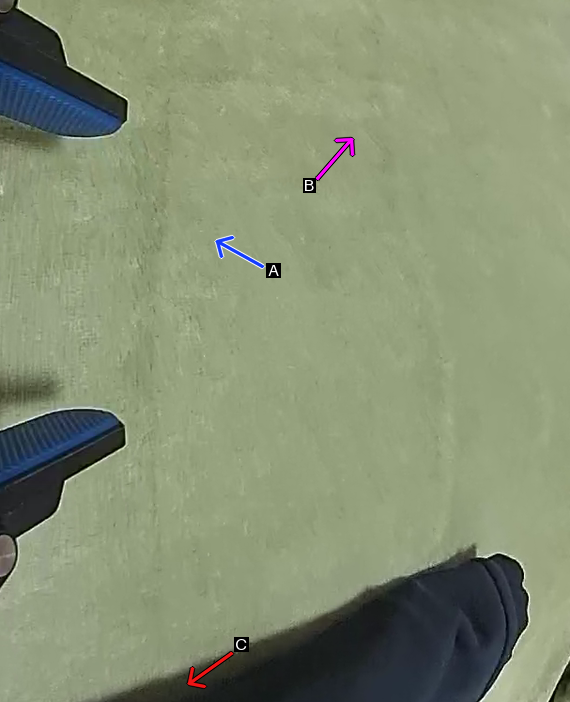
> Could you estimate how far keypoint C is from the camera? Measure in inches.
7.4
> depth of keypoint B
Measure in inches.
8.1
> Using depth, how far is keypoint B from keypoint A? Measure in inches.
2.8
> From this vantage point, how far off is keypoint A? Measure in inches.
6.9
